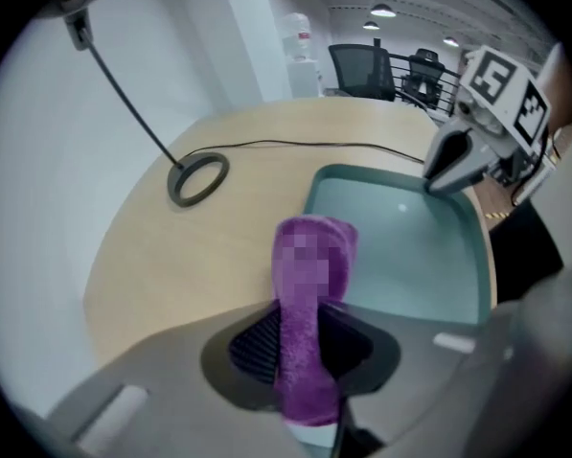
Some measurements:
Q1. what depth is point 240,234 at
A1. 180 millimeters

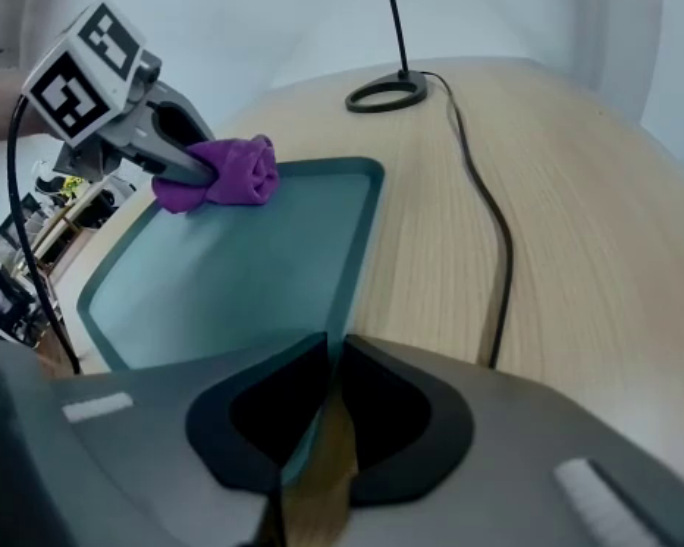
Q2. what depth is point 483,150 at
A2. 175 millimeters

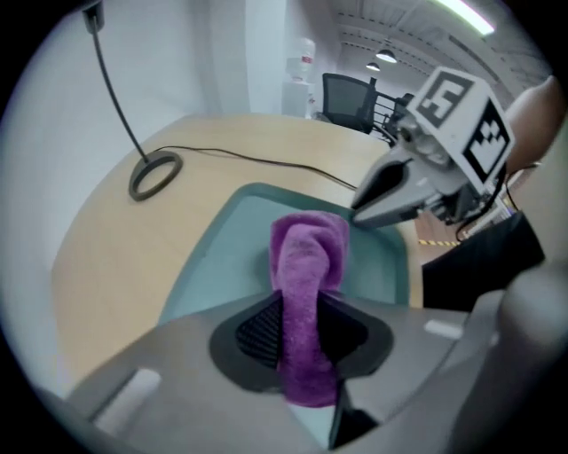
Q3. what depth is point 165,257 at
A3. 133 millimeters

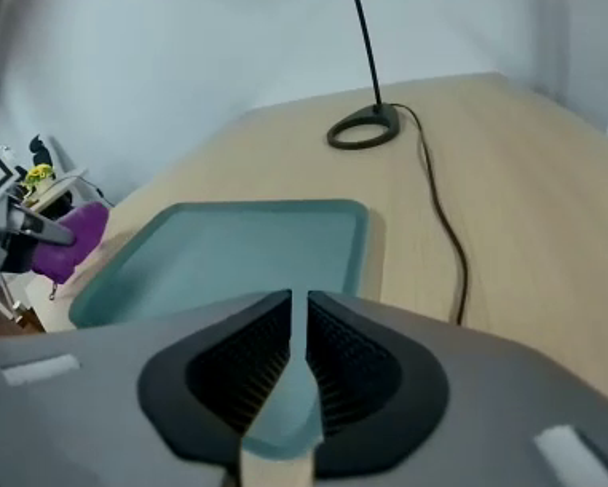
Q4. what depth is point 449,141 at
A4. 318 millimeters

